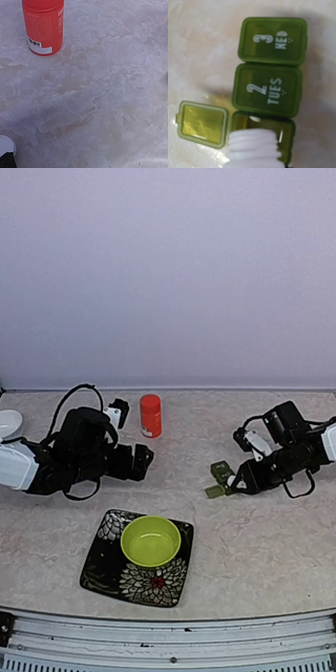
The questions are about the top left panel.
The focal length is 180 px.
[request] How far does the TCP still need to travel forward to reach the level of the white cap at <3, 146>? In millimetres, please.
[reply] Looks like 59 mm.
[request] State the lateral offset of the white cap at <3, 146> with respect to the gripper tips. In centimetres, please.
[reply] Should be 9.8 cm to the left.
